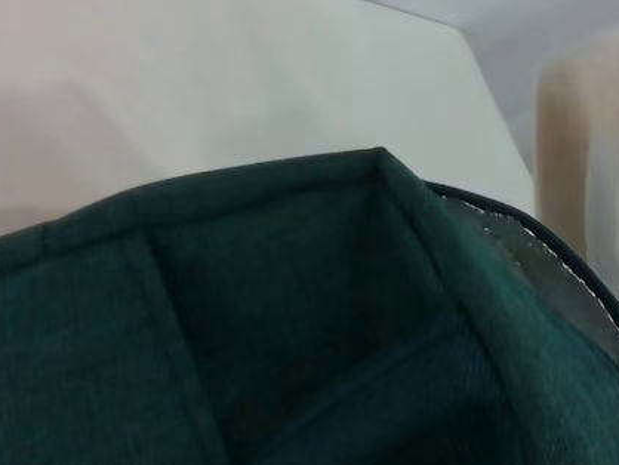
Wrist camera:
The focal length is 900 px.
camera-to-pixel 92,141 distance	444mm
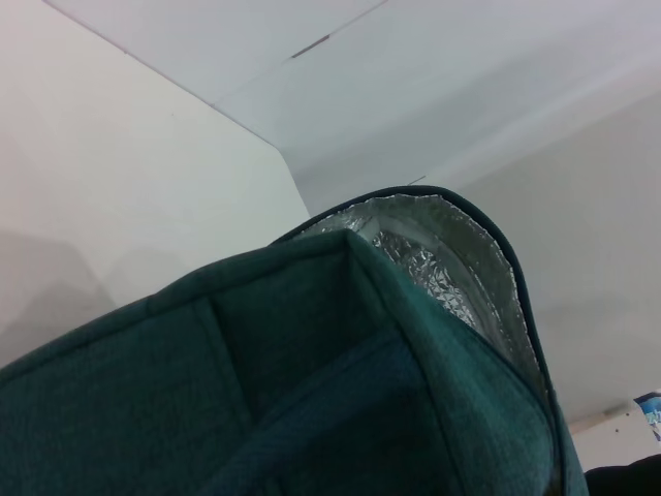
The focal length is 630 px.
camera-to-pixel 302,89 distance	735mm
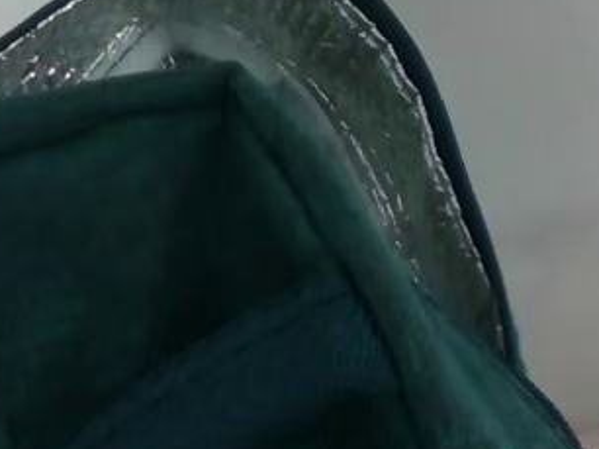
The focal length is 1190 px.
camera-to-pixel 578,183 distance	1718mm
